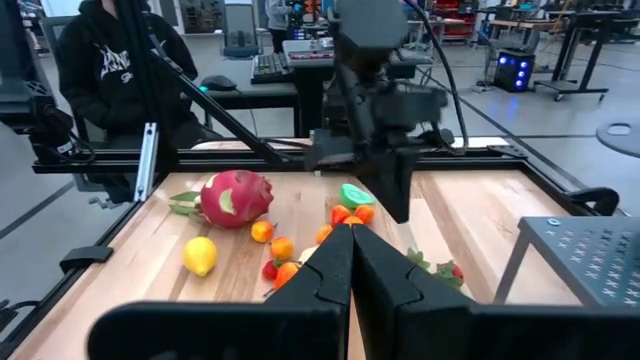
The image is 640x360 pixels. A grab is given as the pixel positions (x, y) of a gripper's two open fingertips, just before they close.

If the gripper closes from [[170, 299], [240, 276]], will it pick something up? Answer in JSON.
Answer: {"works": false, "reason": "misses"}

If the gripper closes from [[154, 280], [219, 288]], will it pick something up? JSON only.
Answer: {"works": false, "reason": "misses"}

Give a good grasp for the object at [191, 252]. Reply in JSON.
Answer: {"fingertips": [[176, 271], [226, 256]]}

